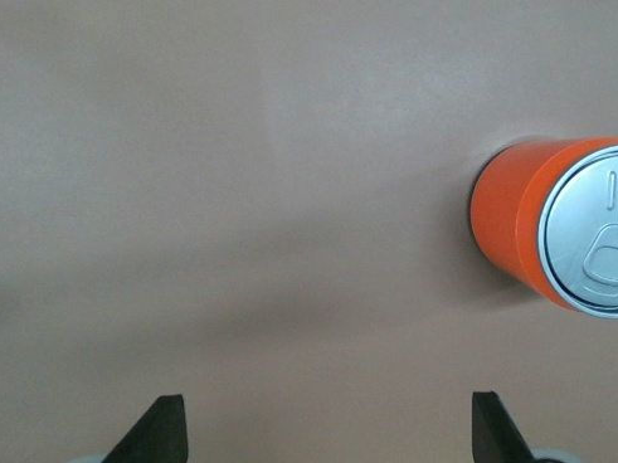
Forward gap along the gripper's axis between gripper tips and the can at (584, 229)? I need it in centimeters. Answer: 28.7 centimeters
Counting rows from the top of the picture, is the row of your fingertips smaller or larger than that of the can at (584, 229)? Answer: larger
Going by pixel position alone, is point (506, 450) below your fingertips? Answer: yes
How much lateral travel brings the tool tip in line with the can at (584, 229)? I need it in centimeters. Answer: 22.0 centimeters to the right
